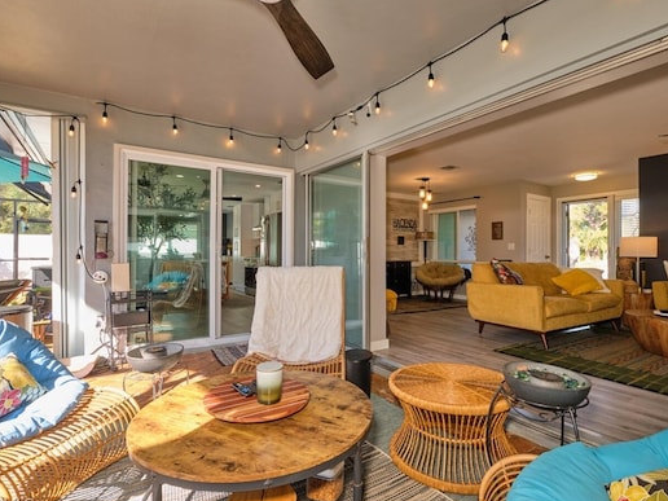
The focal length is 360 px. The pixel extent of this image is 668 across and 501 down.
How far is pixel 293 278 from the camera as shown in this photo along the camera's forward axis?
108 inches

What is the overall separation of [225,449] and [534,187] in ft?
25.5

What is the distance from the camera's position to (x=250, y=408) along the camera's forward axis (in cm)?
137

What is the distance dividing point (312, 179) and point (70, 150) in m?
2.64

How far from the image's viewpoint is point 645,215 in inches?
198

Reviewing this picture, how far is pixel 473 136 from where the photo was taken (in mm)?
4427

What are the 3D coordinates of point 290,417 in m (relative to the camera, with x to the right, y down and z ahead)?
(-0.15, 0.61, 1.32)

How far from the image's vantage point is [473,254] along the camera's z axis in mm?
8265

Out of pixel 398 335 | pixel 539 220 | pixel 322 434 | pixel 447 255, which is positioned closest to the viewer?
pixel 322 434

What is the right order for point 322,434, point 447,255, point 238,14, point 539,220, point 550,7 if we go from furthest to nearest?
point 447,255, point 539,220, point 238,14, point 550,7, point 322,434

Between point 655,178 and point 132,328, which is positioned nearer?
point 132,328

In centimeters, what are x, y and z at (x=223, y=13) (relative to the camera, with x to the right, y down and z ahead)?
(-72, -156, 237)

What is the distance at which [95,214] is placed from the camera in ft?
12.8

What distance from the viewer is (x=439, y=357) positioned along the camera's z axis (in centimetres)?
352

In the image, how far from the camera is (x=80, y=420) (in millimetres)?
1776

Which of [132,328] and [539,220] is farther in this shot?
[539,220]

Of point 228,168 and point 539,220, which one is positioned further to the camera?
point 539,220

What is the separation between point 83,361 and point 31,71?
2609mm

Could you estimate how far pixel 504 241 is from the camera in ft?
23.6

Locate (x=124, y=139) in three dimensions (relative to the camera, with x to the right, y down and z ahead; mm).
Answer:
(-2276, -1227, 4073)

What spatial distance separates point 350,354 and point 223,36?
2.53m

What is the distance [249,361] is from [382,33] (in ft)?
7.96

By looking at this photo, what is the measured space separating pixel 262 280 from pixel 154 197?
91.2 inches
